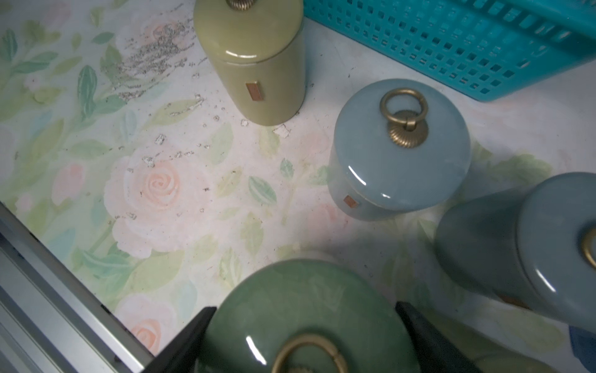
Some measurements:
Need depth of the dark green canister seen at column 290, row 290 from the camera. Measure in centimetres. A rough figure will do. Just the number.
7
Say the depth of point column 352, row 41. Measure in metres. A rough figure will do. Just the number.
0.24
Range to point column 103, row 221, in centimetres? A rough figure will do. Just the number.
21
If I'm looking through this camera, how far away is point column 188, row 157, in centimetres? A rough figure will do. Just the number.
22
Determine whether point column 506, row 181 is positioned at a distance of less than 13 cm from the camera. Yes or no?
No.
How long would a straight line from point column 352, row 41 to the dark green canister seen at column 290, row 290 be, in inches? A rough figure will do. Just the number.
10
